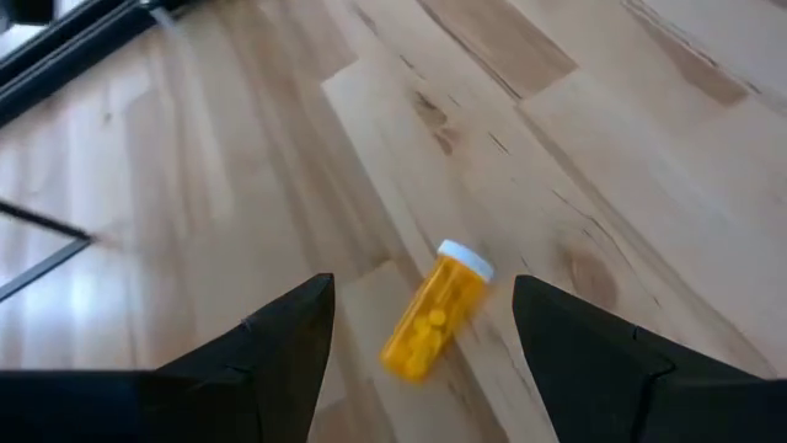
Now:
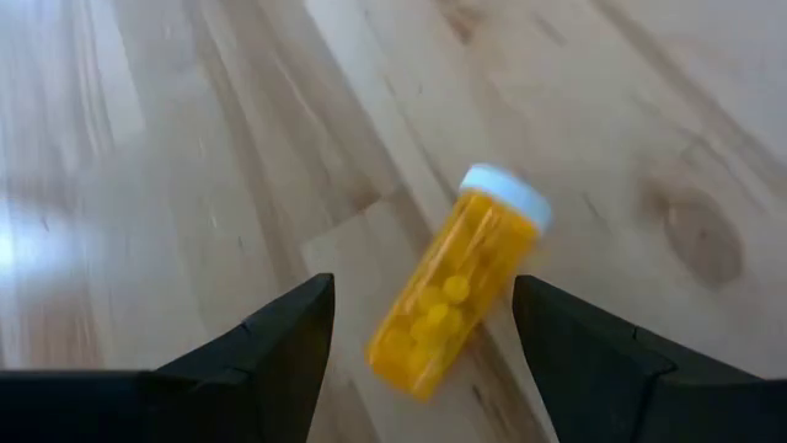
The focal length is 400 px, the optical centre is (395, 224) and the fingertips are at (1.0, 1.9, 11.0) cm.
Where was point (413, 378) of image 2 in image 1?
[409, 374]
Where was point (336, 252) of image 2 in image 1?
[361, 294]
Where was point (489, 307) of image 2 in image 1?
[457, 328]
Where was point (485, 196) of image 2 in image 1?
[452, 258]
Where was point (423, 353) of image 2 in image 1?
[416, 358]
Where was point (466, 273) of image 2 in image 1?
[442, 306]
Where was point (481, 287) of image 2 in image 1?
[453, 314]
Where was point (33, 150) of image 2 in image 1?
[156, 224]
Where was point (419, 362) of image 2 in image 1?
[414, 364]
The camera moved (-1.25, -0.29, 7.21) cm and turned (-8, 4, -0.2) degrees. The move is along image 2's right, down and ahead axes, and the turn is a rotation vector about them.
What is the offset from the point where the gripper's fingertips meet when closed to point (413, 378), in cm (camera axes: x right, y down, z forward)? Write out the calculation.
In image 1: (409, 374)
Lens distortion: small
With the camera's turn undone = (409, 374) rotated by (8, -4, 0.2) degrees = (381, 313)
Shift in y = 313 − 378 = -65 px
Pixels from centre = 313 − 224 = 89 px
Depth = (focal length × move down − pixels from centre × move ahead) / shift = (400 × (-0.29) − 89 × 7.21) / (-65) = (-116 − 641.69) / (-65) = -757.69 / (-65) = 11.7 cm
Right of the camera = (x − centre x) × depth / focal length = (413 − 395) × 11.7 / 400 = 0.5 cm
Down from the camera = (y − centre y) × depth / focal length = (378 − 224) × 11.7 / 400 = 4.5 cm
Offset = (right, down, depth) − fingertips = (0.5, 4.5, 11.7) − (1.0, 1.9, 11.0) = (-0.5, 2.6, 0.7) cm
Would closing now pinch that exact spot? no
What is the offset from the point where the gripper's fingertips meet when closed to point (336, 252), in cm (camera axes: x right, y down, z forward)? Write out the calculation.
In image 1: (361, 294)
Lens distortion: small, but there's too little parallax to triangulate reliably
Depth ≈ 13.9 cm
Right of the camera = (x − centre x) × depth / focal length = (336 − 395) × 13.9 / 400 = -2.1 cm
Down from the camera = (y − centre y) × depth / focal length = (252 − 224) × 13.9 / 400 = 1.0 cm
Offset = (right, down, depth) − fingertips = (-2.1, 1.0, 13.9) − (1.0, 1.9, 11.0) = (-3.1, -0.9, 2.9) cm
Would closing now pinch that exact spot? no
